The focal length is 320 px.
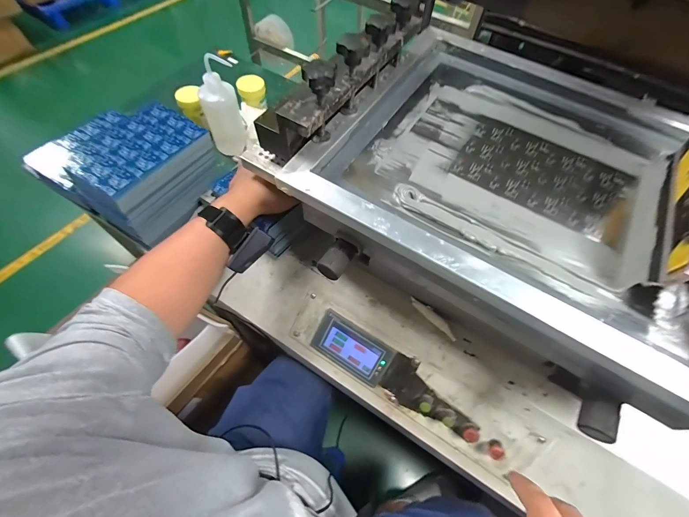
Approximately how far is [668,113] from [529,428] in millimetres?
491

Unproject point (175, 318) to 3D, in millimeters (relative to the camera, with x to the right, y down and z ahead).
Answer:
(-227, 81, 423)

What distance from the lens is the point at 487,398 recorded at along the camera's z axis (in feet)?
1.61

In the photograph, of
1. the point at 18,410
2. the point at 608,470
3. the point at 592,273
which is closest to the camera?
the point at 18,410

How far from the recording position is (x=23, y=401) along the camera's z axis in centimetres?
22.6

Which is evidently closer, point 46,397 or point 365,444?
point 46,397

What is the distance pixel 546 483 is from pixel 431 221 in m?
0.45

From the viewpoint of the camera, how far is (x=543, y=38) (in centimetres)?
50.3

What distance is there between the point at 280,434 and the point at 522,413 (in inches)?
16.43

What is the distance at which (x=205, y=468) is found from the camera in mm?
293

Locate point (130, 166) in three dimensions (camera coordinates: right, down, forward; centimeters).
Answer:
(-34.7, -14.8, 51.1)

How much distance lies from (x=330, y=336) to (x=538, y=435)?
1.162ft

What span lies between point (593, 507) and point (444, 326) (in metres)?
0.33

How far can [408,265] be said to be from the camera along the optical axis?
1.347 feet

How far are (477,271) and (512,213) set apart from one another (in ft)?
0.38

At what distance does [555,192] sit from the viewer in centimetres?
39.2

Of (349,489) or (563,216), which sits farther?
(349,489)

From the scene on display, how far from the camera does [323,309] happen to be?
0.57 metres

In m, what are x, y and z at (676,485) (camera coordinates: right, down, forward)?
(0.462, 0.316, 0.438)

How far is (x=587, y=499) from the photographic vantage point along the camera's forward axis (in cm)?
46.0

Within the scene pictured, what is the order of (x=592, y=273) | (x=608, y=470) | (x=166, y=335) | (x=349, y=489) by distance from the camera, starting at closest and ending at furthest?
(x=592, y=273) < (x=166, y=335) < (x=608, y=470) < (x=349, y=489)

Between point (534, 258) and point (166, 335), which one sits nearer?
point (534, 258)

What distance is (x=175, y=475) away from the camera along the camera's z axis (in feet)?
0.86
